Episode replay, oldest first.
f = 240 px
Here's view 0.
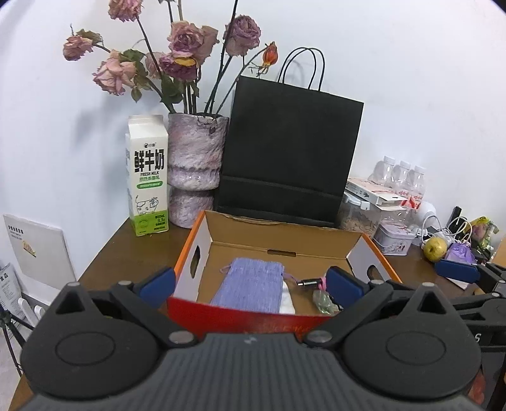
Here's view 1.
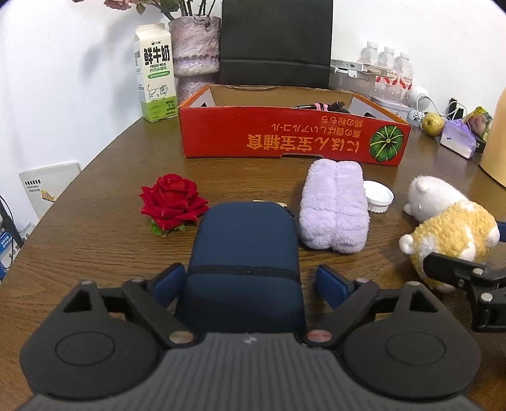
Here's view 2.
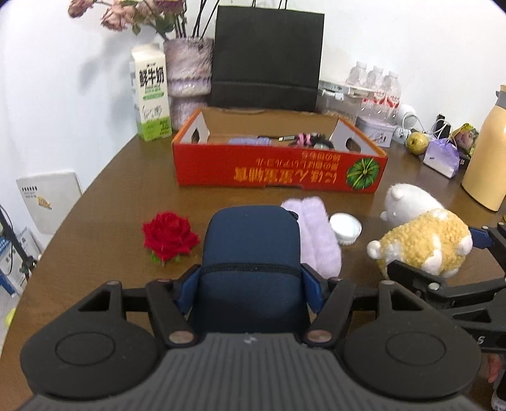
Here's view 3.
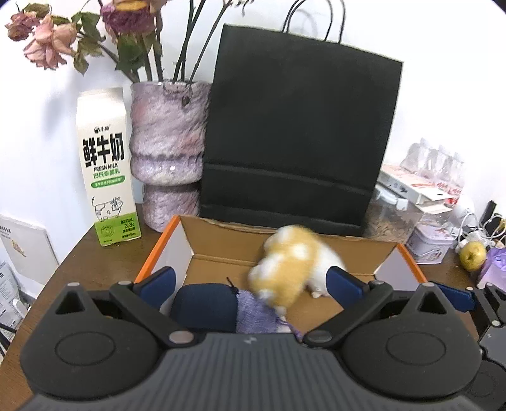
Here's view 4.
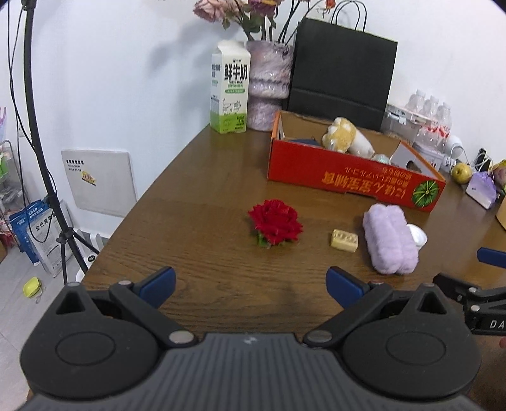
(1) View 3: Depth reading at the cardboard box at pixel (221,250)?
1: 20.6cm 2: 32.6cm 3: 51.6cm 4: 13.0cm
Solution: 2
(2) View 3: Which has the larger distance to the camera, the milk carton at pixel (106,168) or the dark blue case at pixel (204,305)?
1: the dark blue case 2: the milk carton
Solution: 2
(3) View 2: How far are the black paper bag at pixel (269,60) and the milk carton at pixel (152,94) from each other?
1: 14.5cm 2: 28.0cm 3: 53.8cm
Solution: 2
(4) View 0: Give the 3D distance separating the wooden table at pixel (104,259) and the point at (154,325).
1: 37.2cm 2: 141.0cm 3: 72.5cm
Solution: 1
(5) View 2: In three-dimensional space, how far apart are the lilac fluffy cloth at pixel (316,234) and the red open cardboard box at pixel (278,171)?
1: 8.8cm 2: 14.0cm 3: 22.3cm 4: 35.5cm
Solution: 2
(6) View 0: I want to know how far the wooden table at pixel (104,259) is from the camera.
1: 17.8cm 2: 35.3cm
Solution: 2
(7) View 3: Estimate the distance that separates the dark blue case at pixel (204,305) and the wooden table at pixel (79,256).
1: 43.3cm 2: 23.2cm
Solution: 2
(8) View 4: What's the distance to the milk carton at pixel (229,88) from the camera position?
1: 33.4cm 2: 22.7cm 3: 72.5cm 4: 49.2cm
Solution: 4
